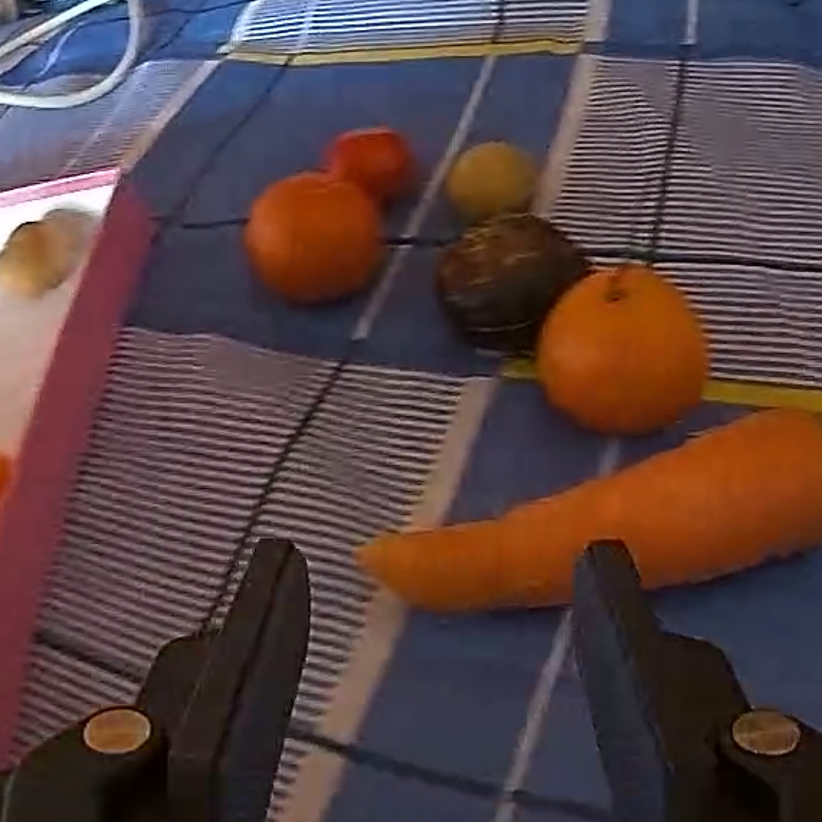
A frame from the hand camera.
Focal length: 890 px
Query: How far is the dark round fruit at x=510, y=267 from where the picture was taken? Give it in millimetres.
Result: approx. 230 mm
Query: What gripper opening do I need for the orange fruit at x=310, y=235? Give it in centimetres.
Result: approx. 4.0 cm
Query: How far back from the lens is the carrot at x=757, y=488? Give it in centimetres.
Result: approx. 16.4 cm
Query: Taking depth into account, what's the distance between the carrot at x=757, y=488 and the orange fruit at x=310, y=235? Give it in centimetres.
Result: approx. 14.3 cm
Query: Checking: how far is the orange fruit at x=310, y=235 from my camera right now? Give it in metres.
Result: approx. 0.250 m
